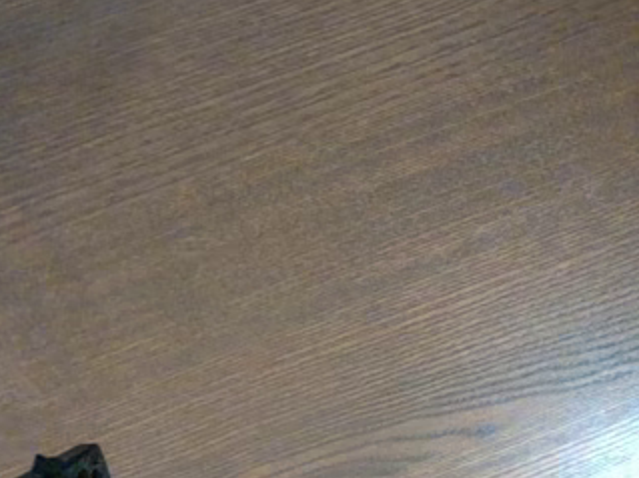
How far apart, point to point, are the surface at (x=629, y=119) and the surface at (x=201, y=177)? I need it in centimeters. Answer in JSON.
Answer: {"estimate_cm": 21.6}
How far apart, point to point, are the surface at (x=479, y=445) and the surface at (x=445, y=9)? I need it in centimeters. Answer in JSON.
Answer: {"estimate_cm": 21.9}
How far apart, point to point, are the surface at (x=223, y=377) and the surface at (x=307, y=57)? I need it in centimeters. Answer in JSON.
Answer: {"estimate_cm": 16.2}
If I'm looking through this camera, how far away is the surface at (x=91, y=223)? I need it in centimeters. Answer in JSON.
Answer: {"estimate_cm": 33.4}
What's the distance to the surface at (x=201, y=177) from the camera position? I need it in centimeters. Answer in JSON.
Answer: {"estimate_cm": 32.9}
